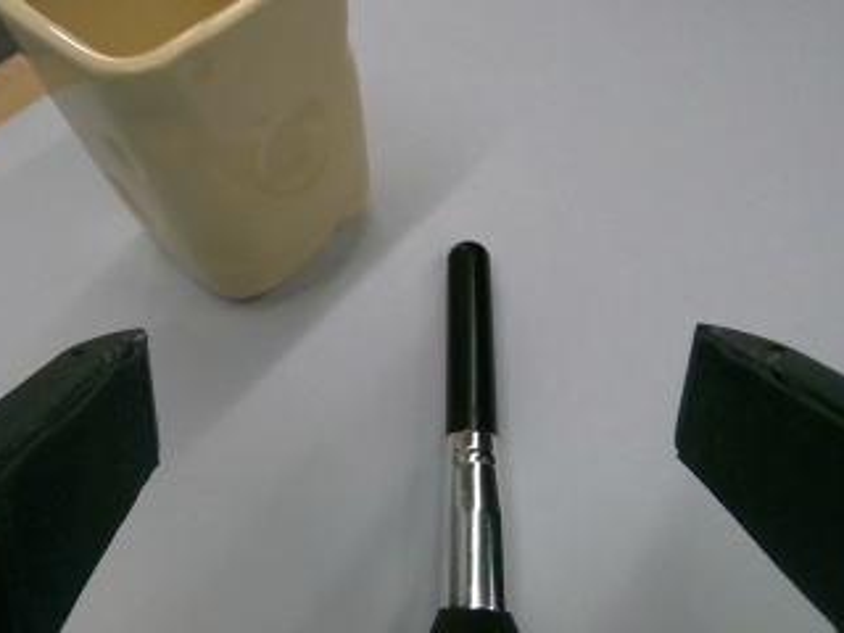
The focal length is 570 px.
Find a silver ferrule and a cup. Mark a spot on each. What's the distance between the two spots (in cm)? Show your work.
Silver ferrule: at (473, 555), depth ≈ 16.0 cm
Cup: at (201, 85), depth ≈ 15.0 cm
Difference across the image ≈ 14.7 cm
Depth difference = 16.0 - 15.0 = 1.0 cm
Total distance = √(difference across the image² + depth difference²) = √(14.7² + 1.0²) = 14.7 cm
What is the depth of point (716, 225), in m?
0.23
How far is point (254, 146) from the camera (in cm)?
17.7
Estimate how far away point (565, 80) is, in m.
0.28
